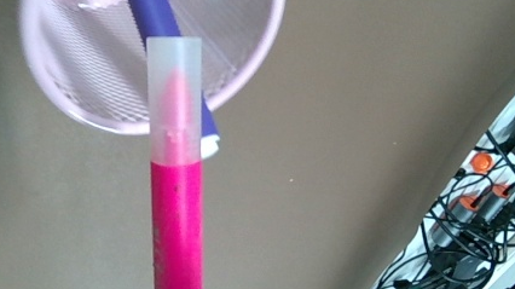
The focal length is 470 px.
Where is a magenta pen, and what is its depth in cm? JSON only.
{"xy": [173, 57], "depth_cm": 12.2}
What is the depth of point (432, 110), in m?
0.48
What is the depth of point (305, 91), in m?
0.37
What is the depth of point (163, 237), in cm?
13.6
